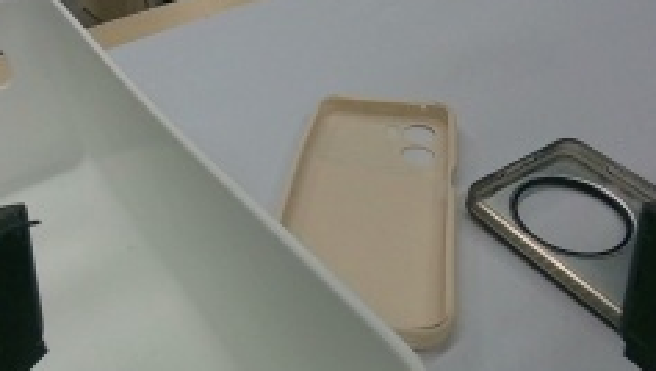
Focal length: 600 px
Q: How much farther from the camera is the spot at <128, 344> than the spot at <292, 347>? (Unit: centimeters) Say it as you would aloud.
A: six centimetres
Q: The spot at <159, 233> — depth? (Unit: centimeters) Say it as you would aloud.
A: twenty-five centimetres
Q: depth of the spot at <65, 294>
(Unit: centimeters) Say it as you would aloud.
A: twenty-six centimetres
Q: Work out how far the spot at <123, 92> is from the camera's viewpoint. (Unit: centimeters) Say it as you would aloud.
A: twenty-two centimetres
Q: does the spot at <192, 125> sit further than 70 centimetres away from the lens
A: no
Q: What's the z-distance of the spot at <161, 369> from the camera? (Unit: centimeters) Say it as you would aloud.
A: twenty-three centimetres
